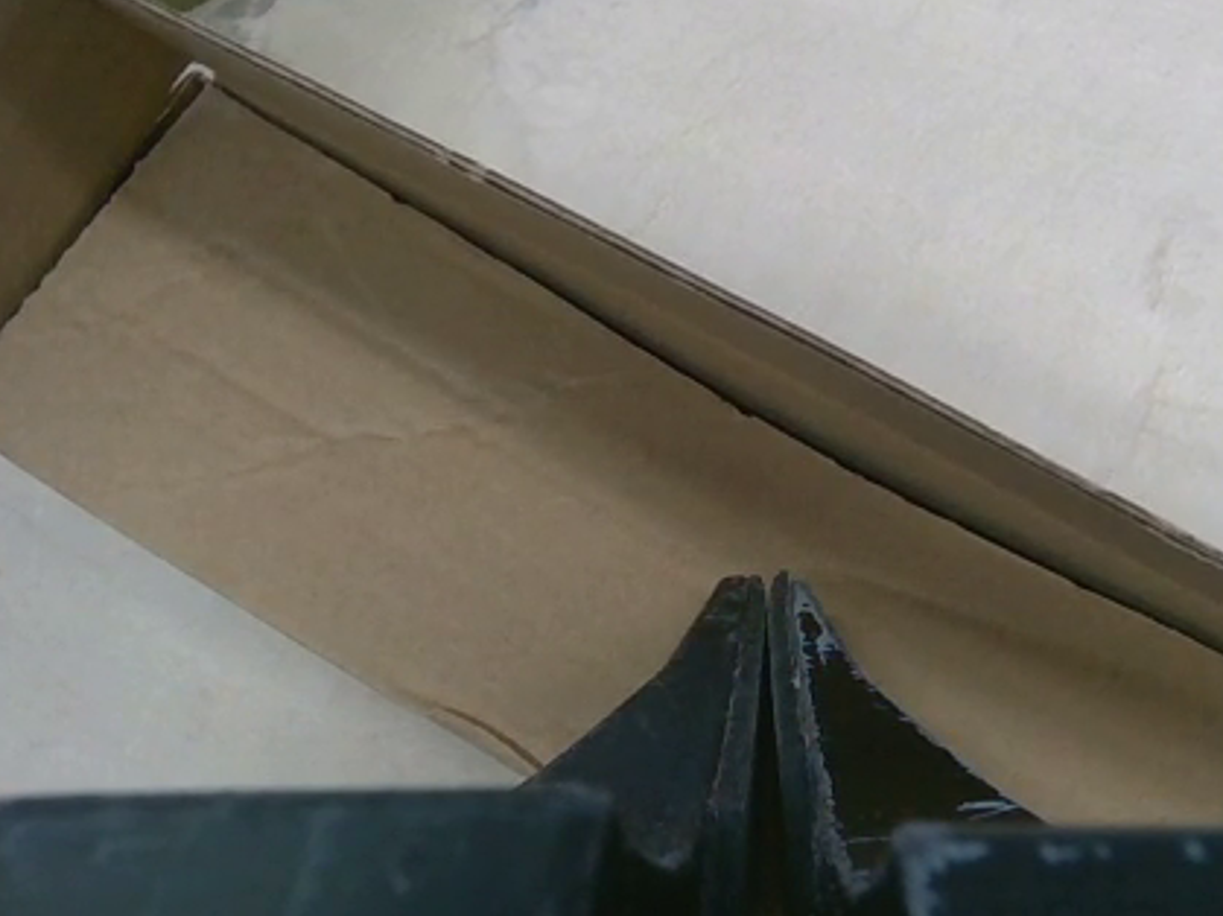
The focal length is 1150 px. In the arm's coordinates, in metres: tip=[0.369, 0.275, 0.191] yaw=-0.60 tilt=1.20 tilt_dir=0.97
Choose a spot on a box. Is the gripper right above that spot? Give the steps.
Box: at (439, 427)
Going straight down, the gripper lands at: (782, 733)
Gap right in the picture: about -0.044 m
Gap up in the picture: about 0.024 m
Picture right, in the arm's axes = (cos(yaw), sin(yaw)) = (cos(-0.60), sin(-0.60)) = (0.825, -0.565)
Picture up, in the arm's axes = (-sin(yaw), cos(yaw)) = (0.565, 0.825)
Move = gap right * picture right + gap up * picture up = -0.044 * (0.825, -0.565) + 0.024 * (0.565, 0.825) = (-0.023, 0.045) m
New position = tip + move = (0.369, 0.275) + (-0.023, 0.045) = (0.346, 0.320) m
Length of the move = sqrt((-0.023)^2 + 0.045^2) = 0.051 m
Lined up (within 0.02 m)? 0.051 >= 0.02, so no
